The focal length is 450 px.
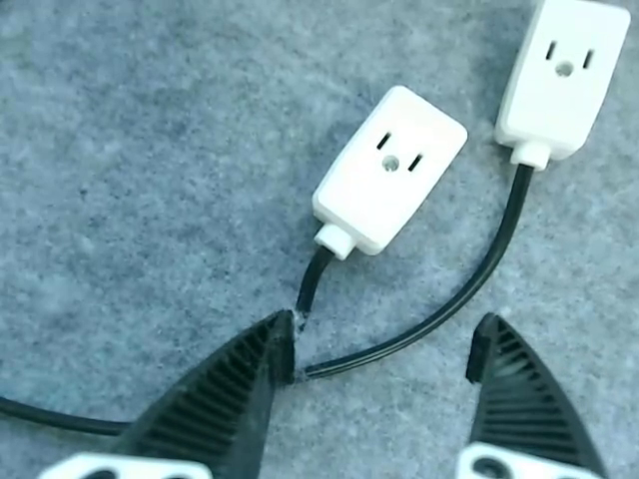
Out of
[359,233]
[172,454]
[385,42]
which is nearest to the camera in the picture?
[172,454]

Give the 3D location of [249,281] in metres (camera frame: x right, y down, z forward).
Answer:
(-0.028, 0.014, 0.150)

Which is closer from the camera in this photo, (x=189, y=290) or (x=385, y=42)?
(x=189, y=290)

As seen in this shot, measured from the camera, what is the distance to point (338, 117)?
16.4cm

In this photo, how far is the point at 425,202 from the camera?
16.1 cm

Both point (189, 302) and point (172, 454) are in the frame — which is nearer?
point (172, 454)

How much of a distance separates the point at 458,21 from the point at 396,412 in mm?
148

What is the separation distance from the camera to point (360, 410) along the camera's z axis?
0.146 metres

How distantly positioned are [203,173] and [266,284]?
0.044 m

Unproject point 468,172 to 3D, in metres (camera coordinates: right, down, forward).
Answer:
(0.050, -0.025, 0.165)

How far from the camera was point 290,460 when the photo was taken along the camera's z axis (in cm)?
14.1

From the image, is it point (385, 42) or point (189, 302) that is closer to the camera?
point (189, 302)

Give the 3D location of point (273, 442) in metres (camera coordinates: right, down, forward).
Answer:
(-0.019, 0.064, 0.142)

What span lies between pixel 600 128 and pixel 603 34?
0.115ft

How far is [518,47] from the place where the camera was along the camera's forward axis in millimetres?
178

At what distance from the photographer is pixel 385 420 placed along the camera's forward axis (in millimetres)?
146

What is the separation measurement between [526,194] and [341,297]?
77mm

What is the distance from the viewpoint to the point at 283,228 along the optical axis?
154mm

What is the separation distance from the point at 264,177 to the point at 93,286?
0.066m

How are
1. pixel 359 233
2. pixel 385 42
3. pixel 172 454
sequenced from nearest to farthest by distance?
pixel 172 454
pixel 359 233
pixel 385 42

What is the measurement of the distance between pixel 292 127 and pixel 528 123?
0.266 feet

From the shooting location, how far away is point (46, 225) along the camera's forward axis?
0.482 feet

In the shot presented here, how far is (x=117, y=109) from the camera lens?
0.157m
